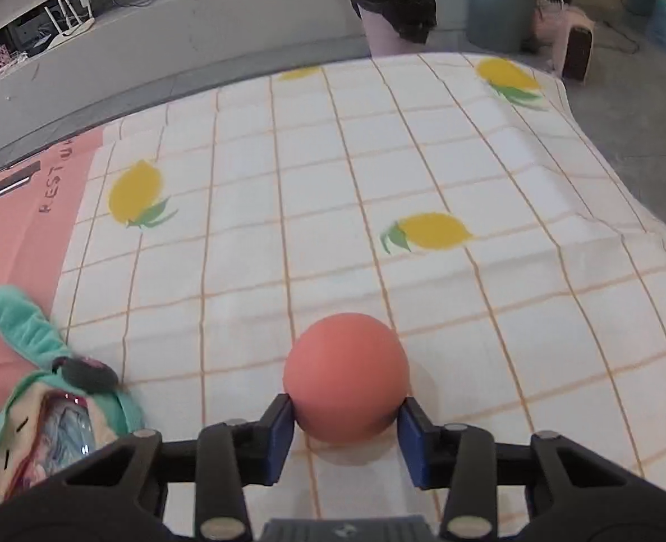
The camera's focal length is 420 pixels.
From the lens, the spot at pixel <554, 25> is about 110.7 cm away.
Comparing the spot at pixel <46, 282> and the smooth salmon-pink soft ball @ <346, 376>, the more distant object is the spot at pixel <46, 282>.
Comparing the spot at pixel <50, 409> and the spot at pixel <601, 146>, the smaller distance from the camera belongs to the spot at pixel <50, 409>.
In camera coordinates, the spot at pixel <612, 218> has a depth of 21.7 cm.
